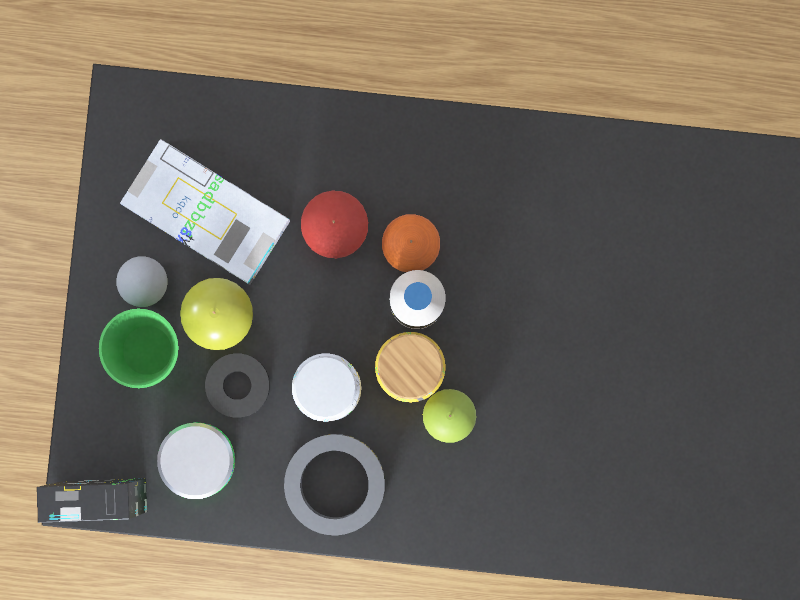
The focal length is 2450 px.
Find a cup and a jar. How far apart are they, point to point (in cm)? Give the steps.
Cup: pixel (138, 348), depth ~ 276.2 cm
Jar: pixel (326, 387), depth ~ 263.1 cm
Difference across the image ~ 21.9 cm
Depth difference = 276.2 - 263.1 = 13.1 cm
Distance = sqrt(difference across the image**2 + depth difference**2) = sqrt(21.9**2 + 13.1**2) = 25.5 cm
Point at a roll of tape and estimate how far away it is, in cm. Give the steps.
Pixel: (317, 518)
Edges: (284, 484), (384, 484)
Span in pixels = 384 - 284 = 100 px
True span ~ 11.1 cm
Depth = focal length * true span / span in pixels = 2450 * 11.1 / 100 = 271.9 cm
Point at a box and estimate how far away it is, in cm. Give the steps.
Pixel: (91, 500)
Edges: (91, 480), (92, 520)
Span in pixels = sqrt((92 - 91)**2 + (520 - 480)**2) = 40 px
True span ~ 4.2 cm
Depth = focal length * true span / span in pixels = 2450 * 4.2 / 40 = 257.2 cm
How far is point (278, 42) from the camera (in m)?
3.532
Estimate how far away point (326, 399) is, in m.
2.630
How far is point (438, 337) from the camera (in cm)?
276.7
